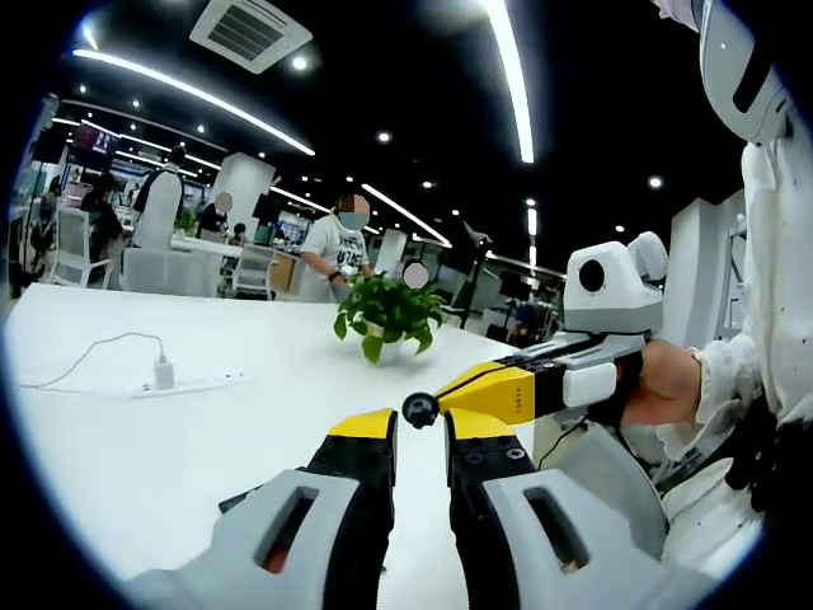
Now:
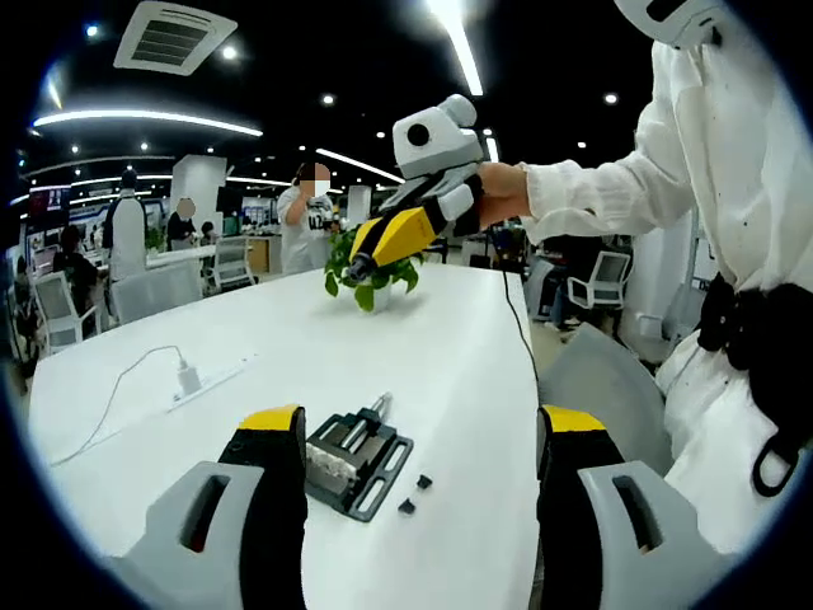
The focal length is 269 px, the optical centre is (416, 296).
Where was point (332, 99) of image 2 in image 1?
[388, 137]
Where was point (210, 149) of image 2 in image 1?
[261, 154]
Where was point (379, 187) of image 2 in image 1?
[415, 237]
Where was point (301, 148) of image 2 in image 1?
[349, 179]
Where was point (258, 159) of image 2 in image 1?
[305, 178]
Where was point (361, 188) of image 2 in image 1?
[397, 234]
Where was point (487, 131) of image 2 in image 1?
[530, 201]
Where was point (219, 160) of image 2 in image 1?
[267, 167]
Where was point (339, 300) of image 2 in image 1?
[345, 344]
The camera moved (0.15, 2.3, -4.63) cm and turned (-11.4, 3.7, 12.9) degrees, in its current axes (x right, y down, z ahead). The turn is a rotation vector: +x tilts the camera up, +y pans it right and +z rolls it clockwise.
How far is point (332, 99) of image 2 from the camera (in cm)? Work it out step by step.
Same point in image 1: (388, 137)
Lens distortion: too large to triangulate
Depth ≈ 295.9 cm
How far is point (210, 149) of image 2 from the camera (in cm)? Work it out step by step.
Same point in image 1: (261, 154)
Lens distortion: too large to triangulate
Depth ≈ 371.3 cm
